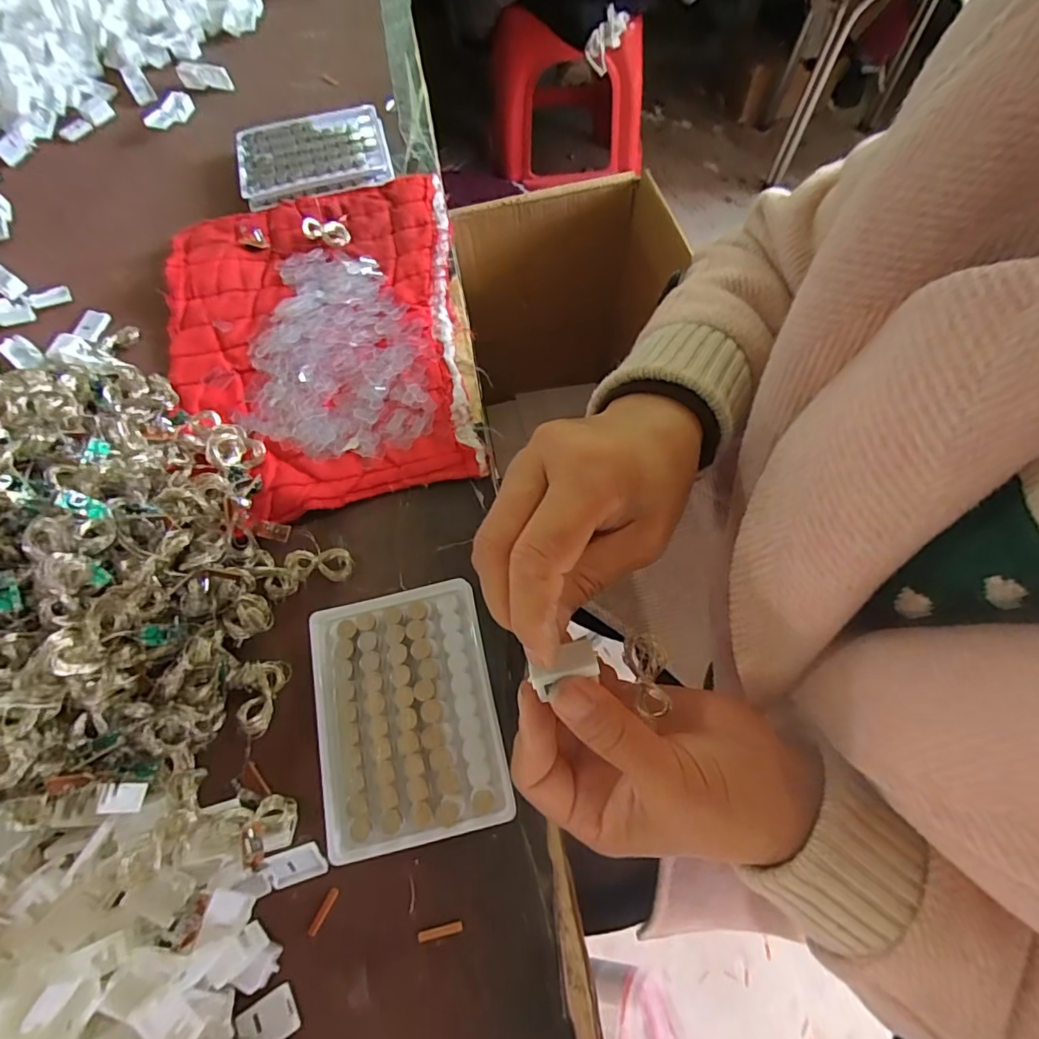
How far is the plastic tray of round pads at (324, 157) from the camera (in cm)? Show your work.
Endpoints: (237, 174), (387, 142)
Real span ≈ 13.8 cm
Span in pixels = √((387 - 237)² + (174 - 142)²) = 153 px
Focal length ≈ 530 px
Depth = focal length · real span / span in pixels = 530 · 13.8 / 153 = 47.8 cm
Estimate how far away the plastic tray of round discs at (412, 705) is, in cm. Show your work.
Endpoints: (376, 597), (426, 845)
Real span ≈ 14.0 cm
Span in pixels = √((426 - 376)² + (845 - 597)²) = 253 px
Depth = focal length · real span / span in pixels = 530 · 14.0 / 253 = 29.3 cm
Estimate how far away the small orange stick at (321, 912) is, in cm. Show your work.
Endpoints: (336, 887), (310, 937)
Real span ≈ 2.8 cm
Span in pixels = √((336 - 310)² + (937 - 887)²) = 56 px
Depth = focal length · real span / span in pixels = 530 · 2.8 / 56 = 26.5 cm
